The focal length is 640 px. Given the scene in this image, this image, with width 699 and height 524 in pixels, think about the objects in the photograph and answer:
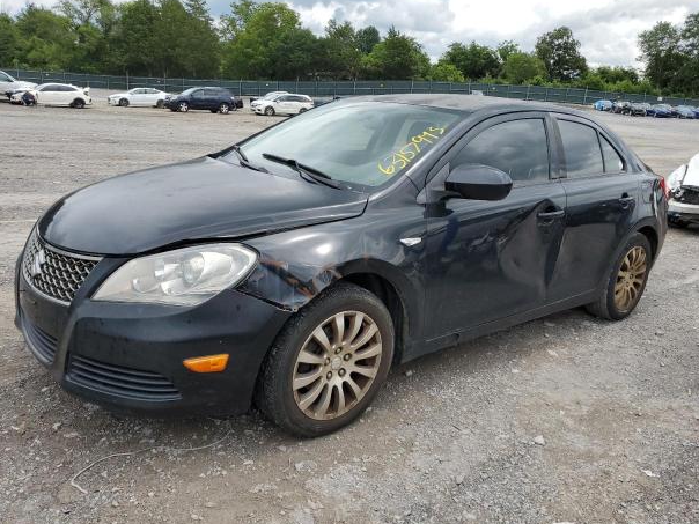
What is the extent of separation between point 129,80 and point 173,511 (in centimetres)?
6532

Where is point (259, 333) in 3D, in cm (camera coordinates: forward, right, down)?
(265, -37, 30)

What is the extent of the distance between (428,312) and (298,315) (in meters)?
0.85

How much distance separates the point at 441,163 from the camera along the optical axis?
3.40 m

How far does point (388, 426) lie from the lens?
3.23 m

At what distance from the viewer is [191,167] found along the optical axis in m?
3.71

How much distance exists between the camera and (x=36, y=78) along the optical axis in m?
55.4

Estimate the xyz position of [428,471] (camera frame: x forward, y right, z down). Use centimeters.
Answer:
(288, 36, 95)

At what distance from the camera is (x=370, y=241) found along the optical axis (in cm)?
299

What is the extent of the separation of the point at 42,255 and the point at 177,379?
90 centimetres

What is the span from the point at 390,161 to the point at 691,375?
247cm

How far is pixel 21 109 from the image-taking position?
2757cm

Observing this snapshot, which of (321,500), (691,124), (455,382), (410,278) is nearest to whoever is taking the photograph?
(321,500)

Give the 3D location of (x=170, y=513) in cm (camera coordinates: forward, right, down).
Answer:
(249, -70, 98)

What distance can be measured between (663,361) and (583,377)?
0.75 metres

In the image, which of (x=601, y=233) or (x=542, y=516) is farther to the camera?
(x=601, y=233)

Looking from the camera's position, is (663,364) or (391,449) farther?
(663,364)

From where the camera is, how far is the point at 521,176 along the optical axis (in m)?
3.86

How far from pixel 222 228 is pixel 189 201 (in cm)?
33

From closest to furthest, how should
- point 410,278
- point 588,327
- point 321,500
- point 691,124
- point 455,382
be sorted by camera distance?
point 321,500
point 410,278
point 455,382
point 588,327
point 691,124

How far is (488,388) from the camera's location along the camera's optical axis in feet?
12.2

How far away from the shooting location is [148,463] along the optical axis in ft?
9.13

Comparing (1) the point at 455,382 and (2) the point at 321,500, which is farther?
(1) the point at 455,382
